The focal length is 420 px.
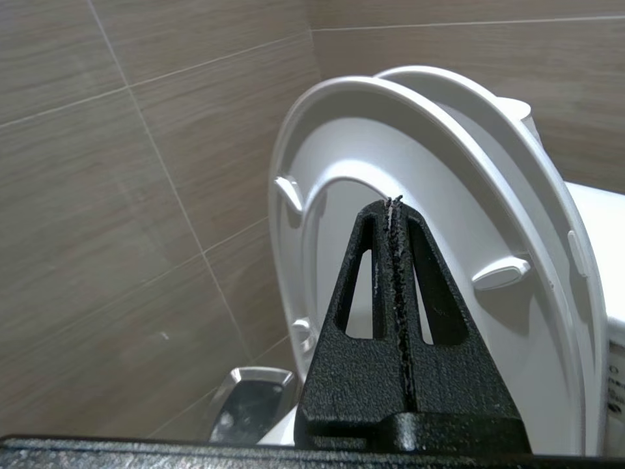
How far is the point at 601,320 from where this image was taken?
0.267 m

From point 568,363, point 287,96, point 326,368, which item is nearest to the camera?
point 326,368

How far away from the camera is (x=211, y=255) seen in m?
0.855

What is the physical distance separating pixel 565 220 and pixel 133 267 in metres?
0.700

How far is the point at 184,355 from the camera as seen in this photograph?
2.884 ft

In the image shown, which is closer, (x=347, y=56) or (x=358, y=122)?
(x=358, y=122)

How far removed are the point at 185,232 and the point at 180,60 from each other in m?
0.301

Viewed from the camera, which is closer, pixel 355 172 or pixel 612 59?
pixel 355 172

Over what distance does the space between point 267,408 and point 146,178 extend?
0.512 m

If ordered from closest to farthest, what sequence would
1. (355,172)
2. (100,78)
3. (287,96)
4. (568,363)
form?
(568,363) → (355,172) → (100,78) → (287,96)

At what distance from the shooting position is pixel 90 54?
25.60 inches

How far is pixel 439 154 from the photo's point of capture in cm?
27.6

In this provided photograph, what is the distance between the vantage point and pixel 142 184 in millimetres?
744

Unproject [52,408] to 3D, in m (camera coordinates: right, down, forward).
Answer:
(-0.445, 0.298, 0.756)

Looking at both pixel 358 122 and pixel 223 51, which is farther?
pixel 223 51

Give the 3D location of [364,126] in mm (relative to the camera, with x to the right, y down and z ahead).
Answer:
(39, -82, 319)

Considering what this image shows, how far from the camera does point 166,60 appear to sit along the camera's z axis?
714mm

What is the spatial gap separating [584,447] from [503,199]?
200mm

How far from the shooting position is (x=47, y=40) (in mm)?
617

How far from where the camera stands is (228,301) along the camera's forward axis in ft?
2.977

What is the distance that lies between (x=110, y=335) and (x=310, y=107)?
2.036 ft

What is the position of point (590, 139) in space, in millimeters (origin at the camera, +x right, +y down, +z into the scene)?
(356, -122, 515)

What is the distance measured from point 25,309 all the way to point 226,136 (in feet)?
1.411
